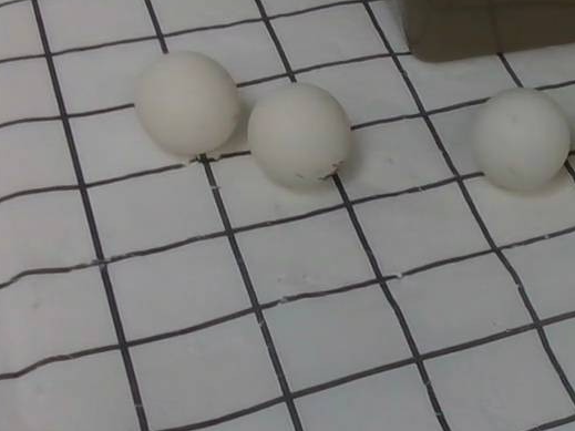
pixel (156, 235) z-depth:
15.8 inches
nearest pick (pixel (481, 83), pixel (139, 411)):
pixel (139, 411)
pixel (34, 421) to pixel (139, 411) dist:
1.3 inches
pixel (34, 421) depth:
13.7 inches
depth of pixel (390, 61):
18.3 inches
